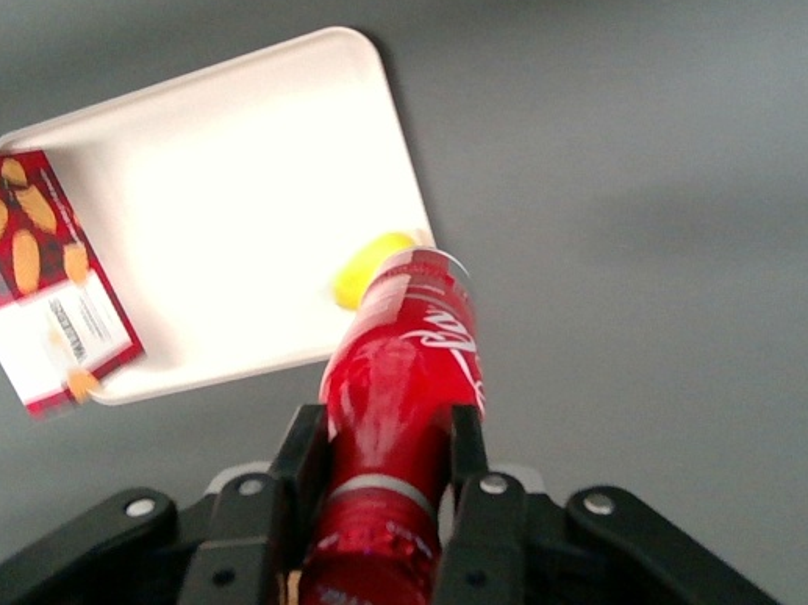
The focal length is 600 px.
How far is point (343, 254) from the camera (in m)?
0.51
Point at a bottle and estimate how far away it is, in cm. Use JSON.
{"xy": [402, 366], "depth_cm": 15.6}
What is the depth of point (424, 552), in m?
0.11
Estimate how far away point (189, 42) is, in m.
0.49
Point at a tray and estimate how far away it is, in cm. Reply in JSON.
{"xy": [225, 183], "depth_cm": 51.3}
